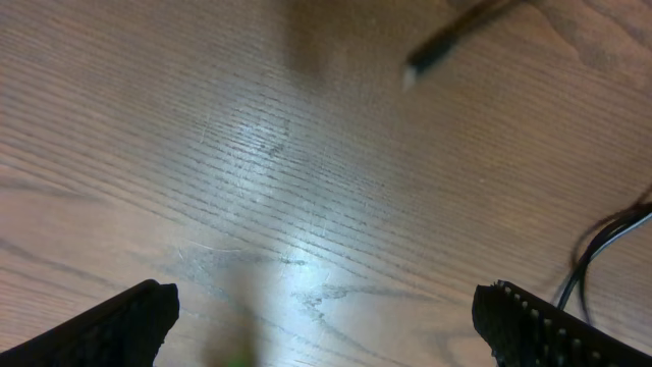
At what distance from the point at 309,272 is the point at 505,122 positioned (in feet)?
0.538

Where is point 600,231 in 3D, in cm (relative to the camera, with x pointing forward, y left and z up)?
(22.9, -19.1, -3.3)

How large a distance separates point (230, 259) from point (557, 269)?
0.240 meters

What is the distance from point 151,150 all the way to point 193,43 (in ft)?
0.233

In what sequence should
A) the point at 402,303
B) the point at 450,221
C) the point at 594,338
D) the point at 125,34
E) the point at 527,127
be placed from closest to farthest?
the point at 594,338
the point at 125,34
the point at 527,127
the point at 450,221
the point at 402,303

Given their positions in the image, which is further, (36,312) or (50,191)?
(36,312)

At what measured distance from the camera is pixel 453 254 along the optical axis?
0.236 metres

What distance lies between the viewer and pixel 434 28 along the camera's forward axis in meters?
0.178

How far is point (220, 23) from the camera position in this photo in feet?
0.581

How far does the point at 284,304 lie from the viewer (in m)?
0.254

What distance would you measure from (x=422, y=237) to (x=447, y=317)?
0.262 ft

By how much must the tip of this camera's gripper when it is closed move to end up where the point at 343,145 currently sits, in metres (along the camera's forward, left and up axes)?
(0.109, -0.010, 0.058)

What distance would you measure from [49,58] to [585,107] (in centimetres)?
31.1

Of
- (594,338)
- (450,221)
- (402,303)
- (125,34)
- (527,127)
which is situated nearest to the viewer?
(594,338)

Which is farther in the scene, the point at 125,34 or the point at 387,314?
the point at 387,314

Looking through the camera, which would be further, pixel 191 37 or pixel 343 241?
pixel 343 241

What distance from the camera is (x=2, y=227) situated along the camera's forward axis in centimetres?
22.6

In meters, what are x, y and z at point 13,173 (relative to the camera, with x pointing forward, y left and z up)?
(0.211, 0.202, 0.007)

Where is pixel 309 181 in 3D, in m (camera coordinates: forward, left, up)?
(0.214, 0.013, 0.002)

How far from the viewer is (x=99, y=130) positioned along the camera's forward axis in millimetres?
200

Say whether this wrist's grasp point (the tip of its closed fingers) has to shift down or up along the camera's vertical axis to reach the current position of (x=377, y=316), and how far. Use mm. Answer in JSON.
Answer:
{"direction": "down", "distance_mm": 70}

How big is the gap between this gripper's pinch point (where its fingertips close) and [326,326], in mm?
186

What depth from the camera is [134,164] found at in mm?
209

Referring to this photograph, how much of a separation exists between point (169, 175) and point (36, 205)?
97mm

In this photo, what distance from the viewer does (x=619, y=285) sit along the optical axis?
0.814 ft

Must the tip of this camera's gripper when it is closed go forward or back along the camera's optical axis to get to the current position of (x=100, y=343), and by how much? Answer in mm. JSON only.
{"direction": "back", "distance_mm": 24}

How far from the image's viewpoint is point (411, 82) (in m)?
0.189
